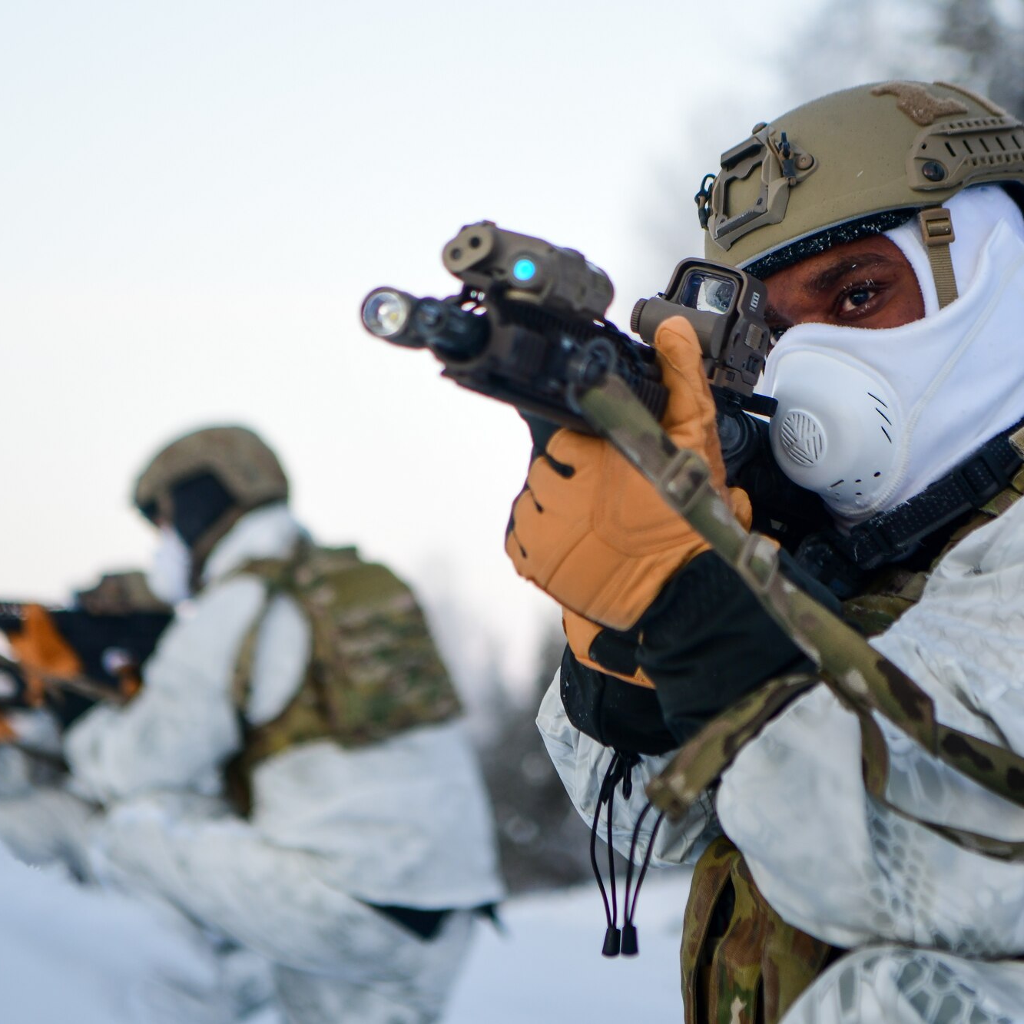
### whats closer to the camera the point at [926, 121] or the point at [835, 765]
the point at [835, 765]

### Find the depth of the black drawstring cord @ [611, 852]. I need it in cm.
117.5 centimeters

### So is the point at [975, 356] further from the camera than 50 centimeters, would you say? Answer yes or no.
yes

